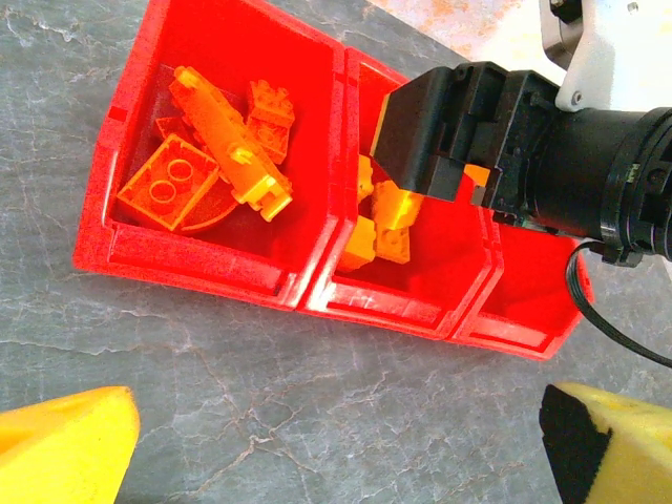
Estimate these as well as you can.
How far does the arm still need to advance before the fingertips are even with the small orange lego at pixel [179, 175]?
151 mm
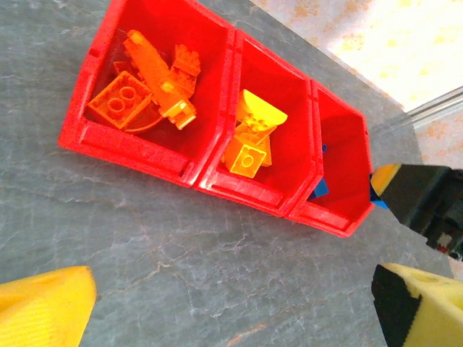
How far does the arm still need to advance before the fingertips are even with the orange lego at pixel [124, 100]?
178 mm
